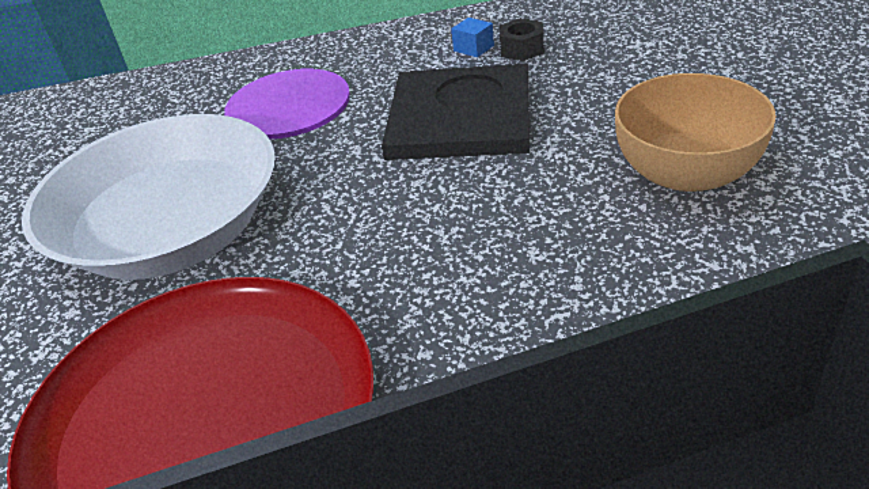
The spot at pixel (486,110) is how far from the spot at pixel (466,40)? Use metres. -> 0.10 metres
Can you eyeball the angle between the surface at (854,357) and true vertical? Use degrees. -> 0°
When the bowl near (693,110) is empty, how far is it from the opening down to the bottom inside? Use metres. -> 0.03 metres
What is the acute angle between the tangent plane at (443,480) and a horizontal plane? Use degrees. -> 90°
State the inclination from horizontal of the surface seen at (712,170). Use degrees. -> 81°
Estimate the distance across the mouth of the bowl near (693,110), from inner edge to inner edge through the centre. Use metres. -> 0.08 metres
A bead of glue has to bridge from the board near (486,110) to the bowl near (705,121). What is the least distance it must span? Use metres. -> 0.05 metres
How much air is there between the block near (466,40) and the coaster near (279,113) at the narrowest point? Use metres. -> 0.09 metres
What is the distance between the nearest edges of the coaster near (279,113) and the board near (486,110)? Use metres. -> 0.04 metres
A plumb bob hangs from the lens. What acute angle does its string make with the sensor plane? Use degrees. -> 40°
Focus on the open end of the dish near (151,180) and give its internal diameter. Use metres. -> 0.14 metres
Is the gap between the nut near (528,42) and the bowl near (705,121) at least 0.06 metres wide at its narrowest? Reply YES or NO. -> YES
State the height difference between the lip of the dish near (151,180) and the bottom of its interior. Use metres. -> 0.02 metres
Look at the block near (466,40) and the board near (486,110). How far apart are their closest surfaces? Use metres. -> 0.03 metres
